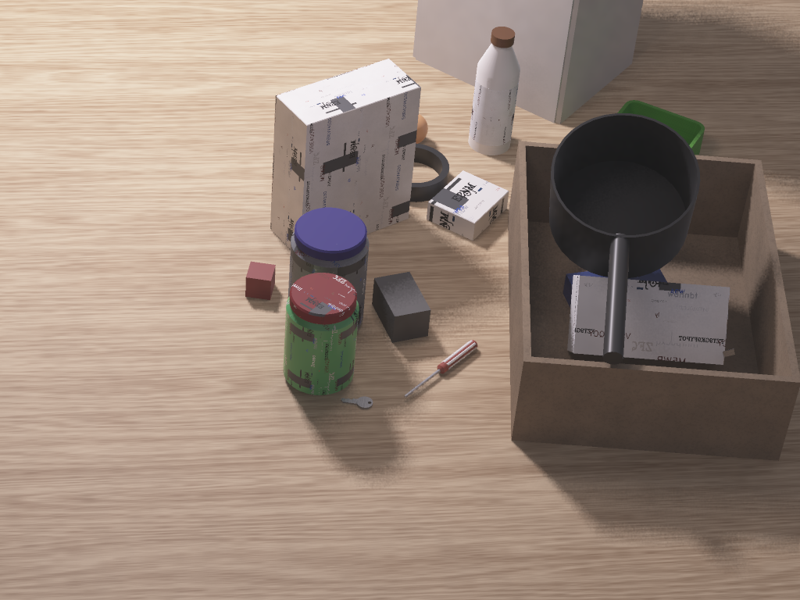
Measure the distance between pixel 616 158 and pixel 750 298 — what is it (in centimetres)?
23.7

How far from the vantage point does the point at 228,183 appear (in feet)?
8.177

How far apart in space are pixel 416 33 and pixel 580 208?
1.672 ft

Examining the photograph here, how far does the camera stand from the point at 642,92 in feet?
8.910

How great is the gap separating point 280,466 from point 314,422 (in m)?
0.079

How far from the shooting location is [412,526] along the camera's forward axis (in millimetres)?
2071

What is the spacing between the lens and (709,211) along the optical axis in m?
2.454

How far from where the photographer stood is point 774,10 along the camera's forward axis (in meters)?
2.904

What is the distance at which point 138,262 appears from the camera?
2.361m

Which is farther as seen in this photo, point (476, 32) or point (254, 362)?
point (476, 32)

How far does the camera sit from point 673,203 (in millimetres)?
2322

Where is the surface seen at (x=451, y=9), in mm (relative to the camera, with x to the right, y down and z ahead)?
(69, -393, 2649)

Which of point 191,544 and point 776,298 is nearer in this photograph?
point 191,544

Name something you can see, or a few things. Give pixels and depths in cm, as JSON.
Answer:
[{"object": "key", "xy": [359, 402], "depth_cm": 220.2}, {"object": "box", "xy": [345, 148], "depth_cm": 231.8}]

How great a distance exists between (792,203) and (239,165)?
719 mm

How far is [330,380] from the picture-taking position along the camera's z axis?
2.190 metres

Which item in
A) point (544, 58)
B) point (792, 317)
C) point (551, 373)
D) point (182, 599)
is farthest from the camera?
point (544, 58)

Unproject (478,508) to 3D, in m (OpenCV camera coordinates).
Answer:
(0.084, 0.223, 2.097)
